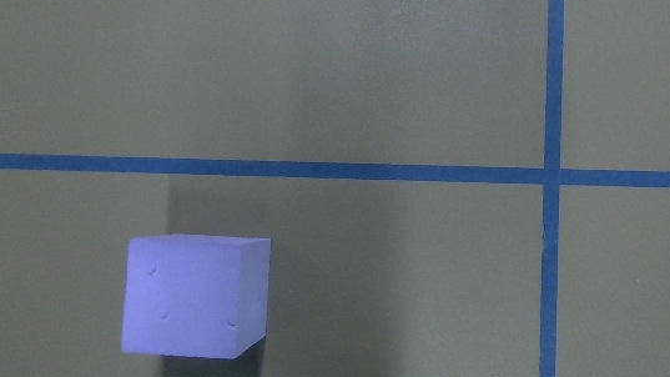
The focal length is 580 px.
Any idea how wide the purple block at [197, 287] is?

7.7 cm

